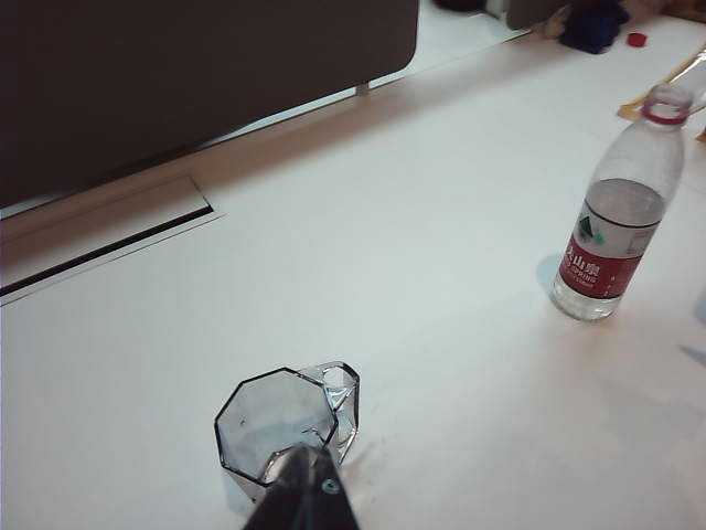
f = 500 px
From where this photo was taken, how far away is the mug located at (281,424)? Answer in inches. 15.5 inches.
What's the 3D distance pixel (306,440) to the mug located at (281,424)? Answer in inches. 1.0 inches.
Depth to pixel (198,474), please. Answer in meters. 0.413 meters.
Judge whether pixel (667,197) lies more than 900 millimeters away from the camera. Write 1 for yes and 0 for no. 0
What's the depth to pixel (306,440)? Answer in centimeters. 40.3 centimeters.
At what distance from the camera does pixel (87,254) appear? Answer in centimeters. 59.8 centimeters.
